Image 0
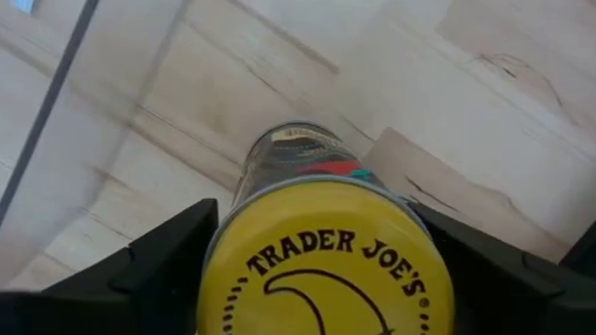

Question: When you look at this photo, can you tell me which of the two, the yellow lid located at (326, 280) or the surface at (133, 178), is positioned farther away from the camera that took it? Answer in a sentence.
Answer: I think the surface at (133, 178).

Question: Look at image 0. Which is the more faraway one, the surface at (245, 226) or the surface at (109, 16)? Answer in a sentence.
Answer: The surface at (109, 16) is farther.

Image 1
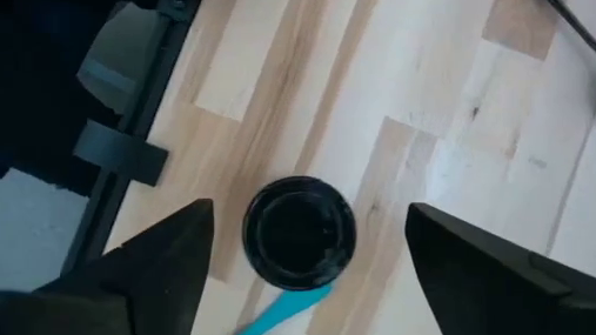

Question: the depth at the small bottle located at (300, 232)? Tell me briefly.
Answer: Approximately 14.7 cm.

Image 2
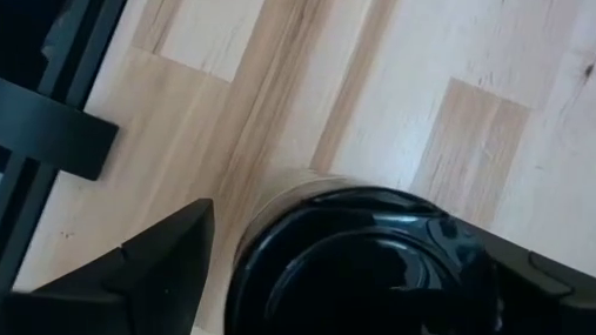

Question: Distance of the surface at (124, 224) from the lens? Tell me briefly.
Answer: 15.7 cm from the camera.

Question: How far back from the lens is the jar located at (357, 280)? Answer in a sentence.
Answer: The jar located at (357, 280) sits about 6.9 cm away.

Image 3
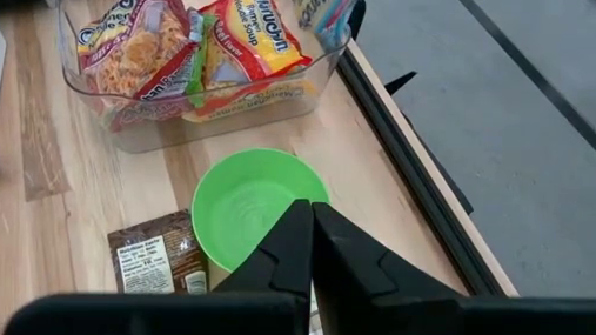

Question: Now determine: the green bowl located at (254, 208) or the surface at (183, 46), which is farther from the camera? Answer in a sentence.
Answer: My answer is the green bowl located at (254, 208).

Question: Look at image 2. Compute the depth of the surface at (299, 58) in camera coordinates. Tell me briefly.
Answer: Roughly 16.2 cm.

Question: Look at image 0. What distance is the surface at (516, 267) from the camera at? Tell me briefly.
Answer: 7.0 cm from the camera.

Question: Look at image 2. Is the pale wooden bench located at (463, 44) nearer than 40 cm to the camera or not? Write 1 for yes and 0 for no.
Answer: 1

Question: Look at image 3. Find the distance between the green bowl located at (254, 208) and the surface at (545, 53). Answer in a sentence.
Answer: The distance is about 212.5 cm.

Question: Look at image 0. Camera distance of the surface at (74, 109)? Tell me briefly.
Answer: About 16.4 cm.

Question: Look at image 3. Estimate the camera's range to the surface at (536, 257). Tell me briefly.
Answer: Roughly 138.7 cm from the viewpoint.

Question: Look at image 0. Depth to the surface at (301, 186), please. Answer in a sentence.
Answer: Its depth is about 7.2 cm.

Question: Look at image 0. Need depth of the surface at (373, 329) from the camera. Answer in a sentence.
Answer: It's about 7.1 cm away.

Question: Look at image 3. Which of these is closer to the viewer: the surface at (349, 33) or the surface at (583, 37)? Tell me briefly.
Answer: Closer: the surface at (349, 33)

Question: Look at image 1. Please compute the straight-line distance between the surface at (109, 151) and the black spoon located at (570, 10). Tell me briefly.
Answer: Best guess: 32.2 cm.

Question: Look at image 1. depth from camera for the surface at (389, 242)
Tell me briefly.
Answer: 25.5 cm.

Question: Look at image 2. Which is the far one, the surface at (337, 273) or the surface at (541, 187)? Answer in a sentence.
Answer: That's the surface at (541, 187).

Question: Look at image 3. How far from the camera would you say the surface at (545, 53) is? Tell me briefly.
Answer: About 195.2 cm.

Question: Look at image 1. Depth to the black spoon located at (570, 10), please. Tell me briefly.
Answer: 26.5 cm from the camera.

